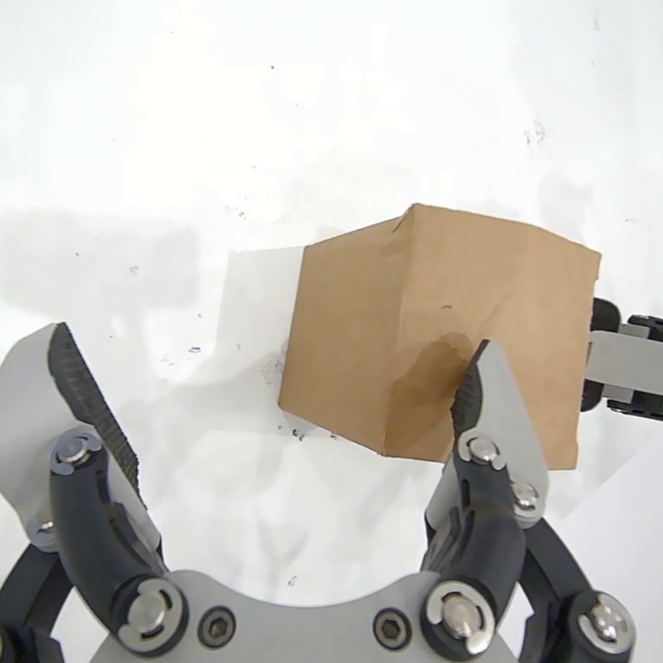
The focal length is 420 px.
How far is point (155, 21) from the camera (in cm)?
16.8
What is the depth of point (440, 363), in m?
0.139
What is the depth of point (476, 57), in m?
0.254
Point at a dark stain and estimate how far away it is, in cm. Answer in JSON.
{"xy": [427, 378], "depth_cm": 13.9}
